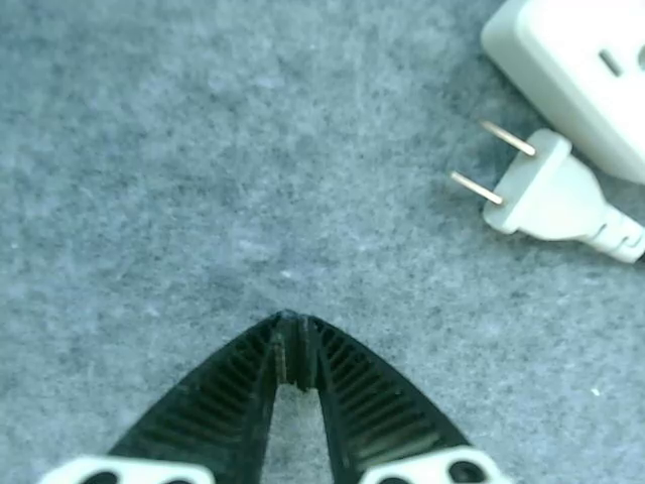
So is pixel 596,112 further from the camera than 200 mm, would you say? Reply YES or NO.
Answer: NO
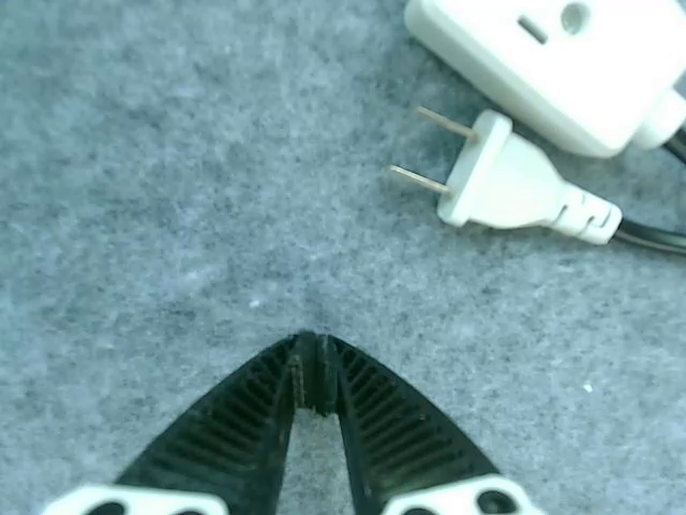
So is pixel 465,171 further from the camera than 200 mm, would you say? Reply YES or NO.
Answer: NO
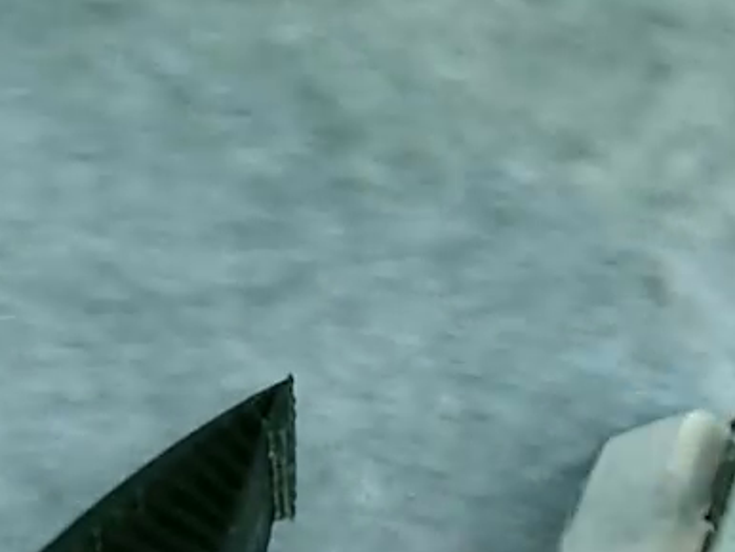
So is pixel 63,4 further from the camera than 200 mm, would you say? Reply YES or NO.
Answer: NO
